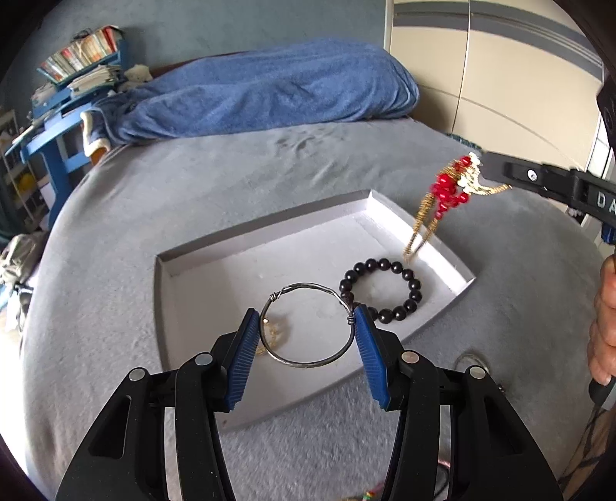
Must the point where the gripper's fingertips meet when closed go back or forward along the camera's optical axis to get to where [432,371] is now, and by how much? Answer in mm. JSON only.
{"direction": "back", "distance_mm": 65}

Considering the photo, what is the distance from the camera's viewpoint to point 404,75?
2.463 ft

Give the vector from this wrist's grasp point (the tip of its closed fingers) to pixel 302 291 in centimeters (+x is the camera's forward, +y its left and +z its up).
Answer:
(10.6, 0.6, -0.1)

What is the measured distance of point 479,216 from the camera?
1.150ft

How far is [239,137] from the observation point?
629 mm

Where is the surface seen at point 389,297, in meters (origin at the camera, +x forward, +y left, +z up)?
(0.228, -0.081, -0.043)

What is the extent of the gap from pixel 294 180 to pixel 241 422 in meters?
0.377

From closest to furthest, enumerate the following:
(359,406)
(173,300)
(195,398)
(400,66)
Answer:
(195,398) < (359,406) < (173,300) < (400,66)

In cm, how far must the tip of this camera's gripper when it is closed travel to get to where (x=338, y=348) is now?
8.1

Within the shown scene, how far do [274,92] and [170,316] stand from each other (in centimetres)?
81.9

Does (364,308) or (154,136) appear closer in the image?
(364,308)

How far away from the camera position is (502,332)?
0.190 metres

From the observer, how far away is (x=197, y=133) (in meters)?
0.686

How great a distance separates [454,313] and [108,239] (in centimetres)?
50.0

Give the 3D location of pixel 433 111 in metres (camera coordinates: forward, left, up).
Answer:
(1.235, -0.852, 0.977)

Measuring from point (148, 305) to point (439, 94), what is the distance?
70.05 inches

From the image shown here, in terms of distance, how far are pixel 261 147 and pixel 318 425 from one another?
22.57 inches

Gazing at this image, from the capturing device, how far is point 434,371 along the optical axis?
0.216ft

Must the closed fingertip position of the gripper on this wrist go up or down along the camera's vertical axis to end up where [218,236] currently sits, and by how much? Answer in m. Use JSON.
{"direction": "up", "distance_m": 0.055}

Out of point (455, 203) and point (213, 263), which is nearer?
point (455, 203)

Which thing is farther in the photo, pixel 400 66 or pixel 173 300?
pixel 400 66

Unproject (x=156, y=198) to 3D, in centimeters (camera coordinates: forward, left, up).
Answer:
(37.5, 29.0, 10.8)

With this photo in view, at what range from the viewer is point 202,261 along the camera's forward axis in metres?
0.253

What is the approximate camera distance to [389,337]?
0.091 metres

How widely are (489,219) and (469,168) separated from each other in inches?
12.92

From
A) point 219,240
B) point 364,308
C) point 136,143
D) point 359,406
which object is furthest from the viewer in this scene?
point 136,143

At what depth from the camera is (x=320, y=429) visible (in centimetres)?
14.3
